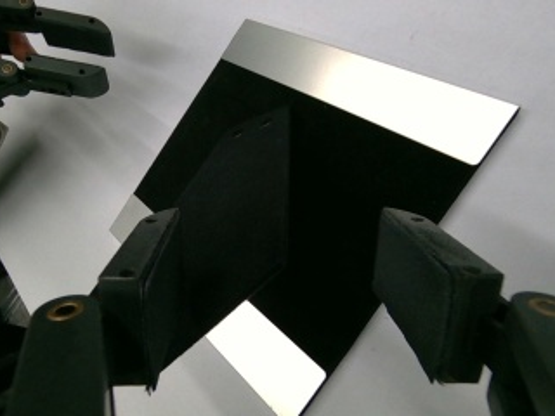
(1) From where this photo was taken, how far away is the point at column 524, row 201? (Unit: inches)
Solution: 5.9 inches
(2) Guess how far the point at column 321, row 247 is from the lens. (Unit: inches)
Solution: 6.9 inches
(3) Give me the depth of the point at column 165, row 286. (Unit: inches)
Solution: 3.2 inches
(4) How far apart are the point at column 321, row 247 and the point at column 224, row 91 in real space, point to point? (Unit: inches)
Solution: 4.5 inches
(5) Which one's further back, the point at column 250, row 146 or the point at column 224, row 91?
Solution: The point at column 224, row 91
